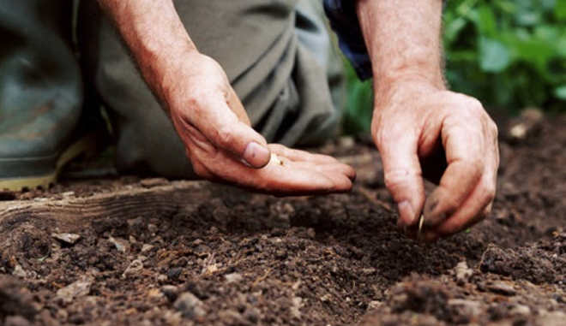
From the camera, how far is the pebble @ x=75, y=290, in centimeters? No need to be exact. Around 69 cm.
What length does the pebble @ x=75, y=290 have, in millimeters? 29 mm end to end.
